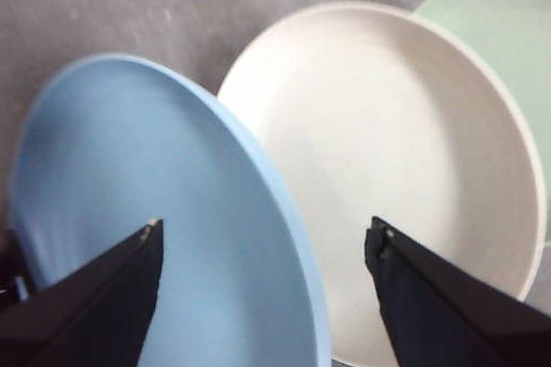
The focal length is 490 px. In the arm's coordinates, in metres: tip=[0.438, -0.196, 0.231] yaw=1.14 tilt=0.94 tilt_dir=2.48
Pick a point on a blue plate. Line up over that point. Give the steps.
Blue plate: at (128, 190)
Going straight down, the gripper lands at: (194, 316)
Error right in the picture: about -0.037 m
Error up in the picture: about 0.057 m
Picture right, in the arm's axes = (cos(yaw), sin(yaw)) = (cos(1.14), sin(1.14)) = (0.418, 0.909)
Picture up, in the arm's axes = (-sin(yaw), cos(yaw)) = (-0.909, 0.418)
Move = error right * picture right + error up * picture up = -0.037 * (0.418, 0.909) + 0.057 * (-0.909, 0.418) = (-0.067, -0.010) m
Target = tip + move = (0.438, -0.196) + (-0.067, -0.010) = (0.371, -0.206) m
Length of the move = sqrt((-0.067)^2 + (-0.010)^2) = 0.068 m
Lined up already (within 0.02 m)? 0.068 >= 0.02, so no
